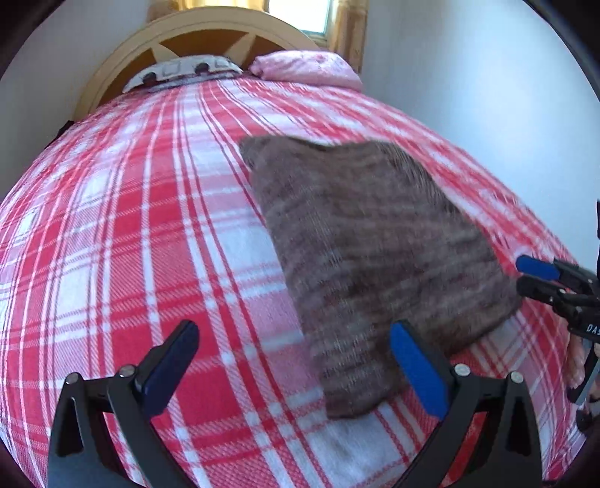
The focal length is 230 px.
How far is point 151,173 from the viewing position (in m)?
0.232

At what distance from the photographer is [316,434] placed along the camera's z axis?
9.4cm

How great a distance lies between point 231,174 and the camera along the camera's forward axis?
242mm

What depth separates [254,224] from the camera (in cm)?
19.2

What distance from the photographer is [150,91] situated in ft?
2.491

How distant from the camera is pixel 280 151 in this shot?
0.194 meters

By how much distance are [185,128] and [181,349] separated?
421 mm

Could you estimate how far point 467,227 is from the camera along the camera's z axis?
192 mm

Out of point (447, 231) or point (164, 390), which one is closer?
point (164, 390)

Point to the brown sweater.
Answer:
[379,263]

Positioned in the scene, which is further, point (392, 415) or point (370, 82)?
point (370, 82)

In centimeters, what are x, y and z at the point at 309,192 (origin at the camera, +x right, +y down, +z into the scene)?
(1.2, -4.5, 16.0)

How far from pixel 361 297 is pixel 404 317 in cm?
3.7

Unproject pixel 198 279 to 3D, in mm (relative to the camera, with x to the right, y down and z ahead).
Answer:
(-66, 17, 151)

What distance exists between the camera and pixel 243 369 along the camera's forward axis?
0.380 ft

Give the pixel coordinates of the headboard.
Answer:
(195, 38)

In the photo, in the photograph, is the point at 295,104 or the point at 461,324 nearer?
the point at 461,324

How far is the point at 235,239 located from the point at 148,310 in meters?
0.087

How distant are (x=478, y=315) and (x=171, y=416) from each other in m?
0.227

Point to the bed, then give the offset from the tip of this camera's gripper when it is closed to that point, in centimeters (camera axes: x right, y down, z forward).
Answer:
[113, 233], offset (-17.1, -5.6, 3.8)
